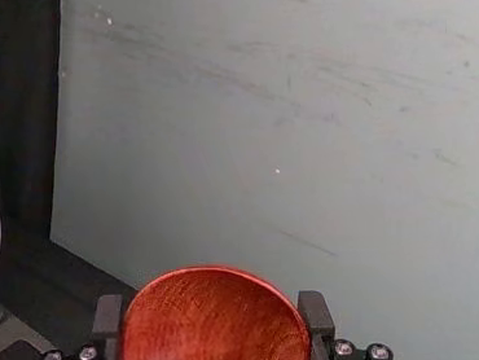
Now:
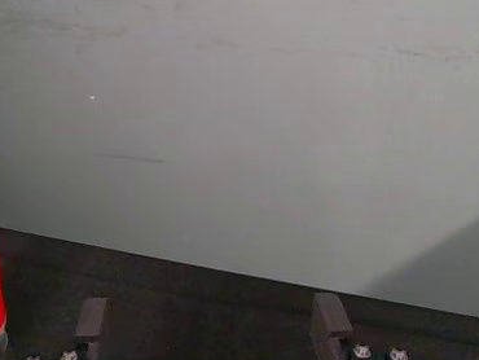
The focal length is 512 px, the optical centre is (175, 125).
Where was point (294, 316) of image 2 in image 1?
out of view
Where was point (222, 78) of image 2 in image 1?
[431, 194]
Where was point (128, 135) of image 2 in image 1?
[306, 218]
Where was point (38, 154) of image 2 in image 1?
[203, 206]
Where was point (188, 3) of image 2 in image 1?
[416, 109]
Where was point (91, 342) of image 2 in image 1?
on the gripper
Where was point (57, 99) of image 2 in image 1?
[240, 161]
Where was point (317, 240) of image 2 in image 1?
out of view
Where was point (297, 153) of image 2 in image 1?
out of view
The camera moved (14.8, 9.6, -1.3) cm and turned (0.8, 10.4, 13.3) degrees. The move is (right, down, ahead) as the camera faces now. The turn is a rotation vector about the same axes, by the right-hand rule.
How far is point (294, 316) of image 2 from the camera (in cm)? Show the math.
Match in image 1: out of view, so can't triangulate
Depth: about 37.5 cm
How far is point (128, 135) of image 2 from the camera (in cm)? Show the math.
Match in image 1: (306, 218)
Lens distortion: small
Without the rotation = (306, 218) rotated by (-0.8, -10.4, -13.3) degrees = (229, 201)
Disparity in x = 229 - 128 = 101 px
Pixels from centre = 229 - 175 = 54 px
Depth = (focal length * move right - pixels from centre * move ahead) / disparity = (512 * 14.8 - 54 * (-1.3)) / 101 = (7577.6 - (-70.2)) / 101 = 7647.8 / 101 = 75.7 cm
